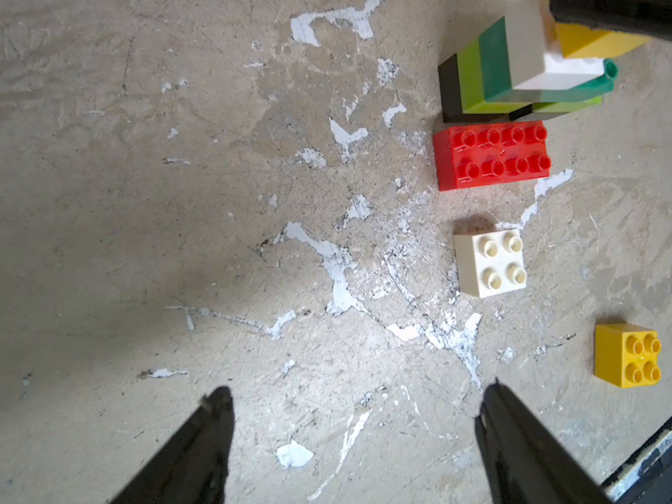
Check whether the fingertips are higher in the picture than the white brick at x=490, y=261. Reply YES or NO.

NO

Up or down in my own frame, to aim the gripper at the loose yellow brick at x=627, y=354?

Down

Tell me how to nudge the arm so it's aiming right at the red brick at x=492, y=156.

Right: 0.071 m, up: 0.016 m

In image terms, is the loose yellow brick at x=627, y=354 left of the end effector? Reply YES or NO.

NO

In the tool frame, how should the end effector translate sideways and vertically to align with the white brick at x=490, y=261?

Right: 0.068 m, down: 0.030 m

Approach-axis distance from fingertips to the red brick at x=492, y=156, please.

Approx. 0.130 m

